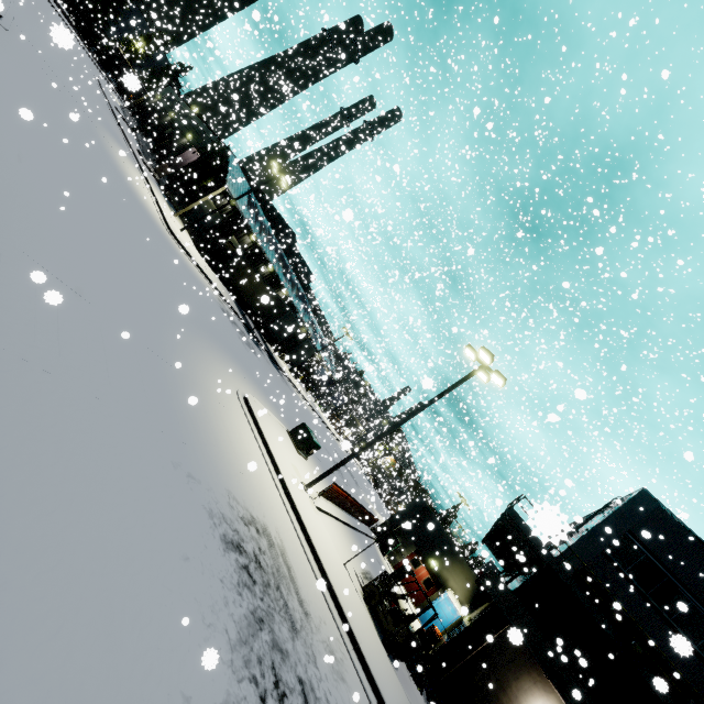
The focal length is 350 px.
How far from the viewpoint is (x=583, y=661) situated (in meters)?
6.52

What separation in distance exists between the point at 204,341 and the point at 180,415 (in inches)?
290

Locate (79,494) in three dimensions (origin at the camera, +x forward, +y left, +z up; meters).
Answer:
(4.56, 3.53, -1.84)

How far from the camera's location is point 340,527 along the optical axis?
18250 mm

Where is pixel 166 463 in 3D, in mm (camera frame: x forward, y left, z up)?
(6902, 3635, -2189)

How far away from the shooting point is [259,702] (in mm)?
5328

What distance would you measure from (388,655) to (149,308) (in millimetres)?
14020

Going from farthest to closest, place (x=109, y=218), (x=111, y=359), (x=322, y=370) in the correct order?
1. (x=322, y=370)
2. (x=109, y=218)
3. (x=111, y=359)

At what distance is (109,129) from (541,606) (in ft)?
144

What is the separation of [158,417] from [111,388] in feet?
4.33

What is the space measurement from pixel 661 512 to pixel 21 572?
26202 millimetres

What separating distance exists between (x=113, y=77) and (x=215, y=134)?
2210 inches

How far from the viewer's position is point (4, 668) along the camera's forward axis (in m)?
2.87

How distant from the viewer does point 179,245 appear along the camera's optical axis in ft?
83.6

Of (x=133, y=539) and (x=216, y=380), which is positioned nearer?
(x=133, y=539)

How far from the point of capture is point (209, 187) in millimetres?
36875

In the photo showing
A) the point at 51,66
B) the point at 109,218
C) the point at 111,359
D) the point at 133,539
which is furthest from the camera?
the point at 51,66

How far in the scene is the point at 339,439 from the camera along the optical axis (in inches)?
2490

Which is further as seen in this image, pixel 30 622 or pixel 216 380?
pixel 216 380

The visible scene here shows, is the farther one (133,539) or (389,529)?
(389,529)

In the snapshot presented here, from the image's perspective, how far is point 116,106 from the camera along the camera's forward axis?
149 ft

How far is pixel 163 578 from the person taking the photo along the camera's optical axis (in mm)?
5043

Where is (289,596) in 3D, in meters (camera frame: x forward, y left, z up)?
(8.40, 1.48, -5.84)
